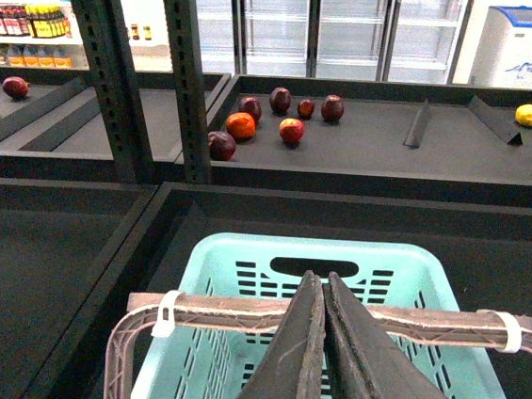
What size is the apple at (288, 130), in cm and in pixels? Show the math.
Physical span ≈ 7.7 cm
Endpoints: (279, 128), (303, 133)
Span in pixels = √((303 - 279)² + (133 - 128)²) = 25 px
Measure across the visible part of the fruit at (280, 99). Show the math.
Physical span ≈ 9.2 cm
Endpoints: (280, 87), (280, 114)
Span in pixels = 114 - 87 = 27 px
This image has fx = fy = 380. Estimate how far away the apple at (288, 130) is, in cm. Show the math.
Distance = focal length · physical span / span in pixels = 380 · 7.7 / 25 = 117.0 cm
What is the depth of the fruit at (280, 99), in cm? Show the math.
Distance = focal length · physical span / span in pixels = 380 · 9.2 / 27 = 129.5 cm
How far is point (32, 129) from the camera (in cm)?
119.9
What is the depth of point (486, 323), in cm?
21.9
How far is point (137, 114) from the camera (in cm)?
77.1
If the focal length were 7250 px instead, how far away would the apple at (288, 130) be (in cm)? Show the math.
Distance = focal length · physical span / span in pixels = 7250 · 7.7 / 25 = 2233.0 cm
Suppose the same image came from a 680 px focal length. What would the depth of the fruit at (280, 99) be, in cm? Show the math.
Distance = focal length · physical span / span in pixels = 680 · 9.2 / 27 = 231.7 cm
